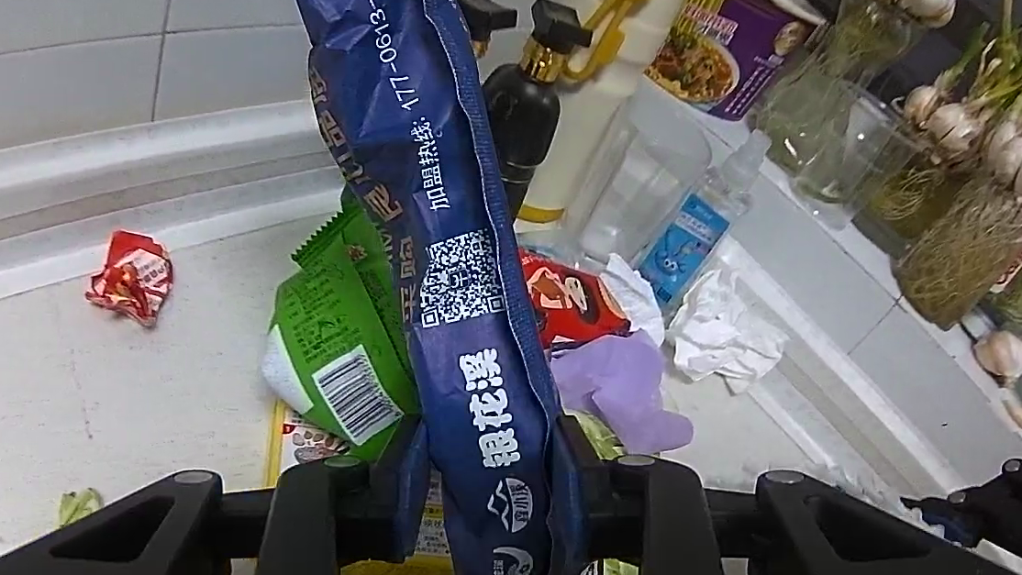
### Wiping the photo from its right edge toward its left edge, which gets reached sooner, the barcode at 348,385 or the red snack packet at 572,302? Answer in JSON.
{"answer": "the red snack packet"}

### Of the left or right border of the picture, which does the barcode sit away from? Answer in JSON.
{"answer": "right"}

